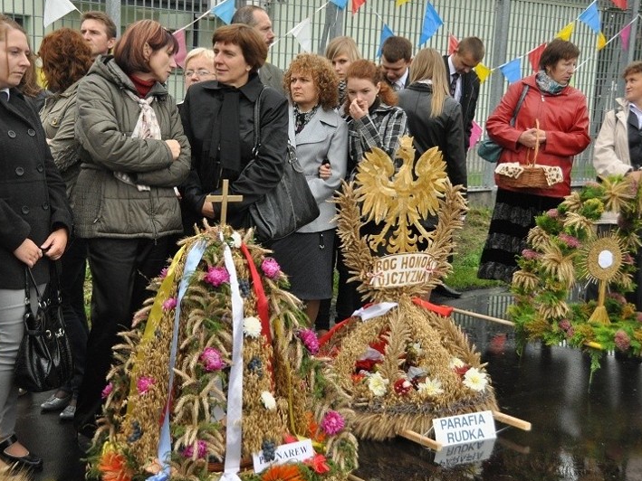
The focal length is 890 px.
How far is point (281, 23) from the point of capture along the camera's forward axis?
9.50m

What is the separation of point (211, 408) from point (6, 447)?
1.21 m

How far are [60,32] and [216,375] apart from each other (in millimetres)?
2313

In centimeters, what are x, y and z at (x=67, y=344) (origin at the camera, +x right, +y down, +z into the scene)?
(-114, 47, 397)

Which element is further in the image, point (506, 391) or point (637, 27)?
point (637, 27)

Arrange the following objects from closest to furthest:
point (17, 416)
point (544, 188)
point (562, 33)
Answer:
point (17, 416) → point (544, 188) → point (562, 33)

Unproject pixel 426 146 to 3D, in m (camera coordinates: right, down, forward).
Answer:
(0.78, -0.70, 6.62)

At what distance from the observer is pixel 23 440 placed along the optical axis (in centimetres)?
455

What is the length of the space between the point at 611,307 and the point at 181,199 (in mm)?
3145

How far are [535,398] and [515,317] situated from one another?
562 millimetres

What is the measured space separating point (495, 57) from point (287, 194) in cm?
778

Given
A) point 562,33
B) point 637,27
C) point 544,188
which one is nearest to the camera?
point 544,188

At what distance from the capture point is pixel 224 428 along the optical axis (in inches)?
141

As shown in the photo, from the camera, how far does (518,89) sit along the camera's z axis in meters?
7.46

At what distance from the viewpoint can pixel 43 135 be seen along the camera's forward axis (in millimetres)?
4046

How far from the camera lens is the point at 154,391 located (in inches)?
141

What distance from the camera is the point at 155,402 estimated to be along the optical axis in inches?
141

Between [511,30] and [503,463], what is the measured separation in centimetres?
875

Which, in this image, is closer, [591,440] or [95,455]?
[95,455]

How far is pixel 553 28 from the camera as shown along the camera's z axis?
1257 cm

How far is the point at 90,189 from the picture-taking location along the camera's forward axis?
4.34 metres

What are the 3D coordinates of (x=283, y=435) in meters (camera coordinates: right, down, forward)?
(-0.15, 0.81, 3.69)

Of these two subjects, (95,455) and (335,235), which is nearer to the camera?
(95,455)
